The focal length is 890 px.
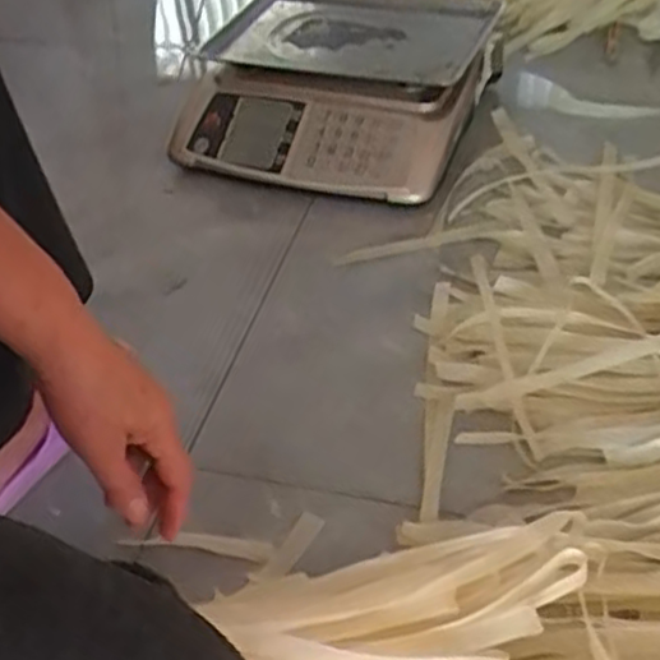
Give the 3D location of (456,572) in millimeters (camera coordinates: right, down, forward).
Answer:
(84, 161, 590)

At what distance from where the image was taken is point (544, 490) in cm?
72.0

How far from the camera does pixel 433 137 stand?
1.050 metres

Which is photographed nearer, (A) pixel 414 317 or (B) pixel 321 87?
(A) pixel 414 317

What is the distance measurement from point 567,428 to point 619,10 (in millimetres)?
709

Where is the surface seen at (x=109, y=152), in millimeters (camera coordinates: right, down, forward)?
(-486, -390, 1968)

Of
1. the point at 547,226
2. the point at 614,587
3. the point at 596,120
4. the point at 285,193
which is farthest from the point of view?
the point at 596,120

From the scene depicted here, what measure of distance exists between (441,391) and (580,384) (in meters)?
0.119

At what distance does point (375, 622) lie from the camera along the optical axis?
555mm

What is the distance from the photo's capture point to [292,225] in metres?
1.035

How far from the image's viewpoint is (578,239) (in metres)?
0.958

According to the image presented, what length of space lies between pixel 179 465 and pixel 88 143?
1598 millimetres

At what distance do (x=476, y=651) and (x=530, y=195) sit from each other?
23.51 inches

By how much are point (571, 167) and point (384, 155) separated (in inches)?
8.62

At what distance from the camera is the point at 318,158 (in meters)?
1.048

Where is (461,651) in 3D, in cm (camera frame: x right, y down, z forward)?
(8.2, 20.1, 55.1)

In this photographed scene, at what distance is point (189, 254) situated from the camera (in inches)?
40.94

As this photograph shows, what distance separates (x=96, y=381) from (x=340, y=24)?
844 mm

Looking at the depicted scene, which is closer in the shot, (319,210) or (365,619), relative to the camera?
(365,619)

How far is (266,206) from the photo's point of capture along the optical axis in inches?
42.28

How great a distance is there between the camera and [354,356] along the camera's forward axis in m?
0.877

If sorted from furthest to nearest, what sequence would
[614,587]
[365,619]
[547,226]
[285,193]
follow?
[285,193], [547,226], [614,587], [365,619]
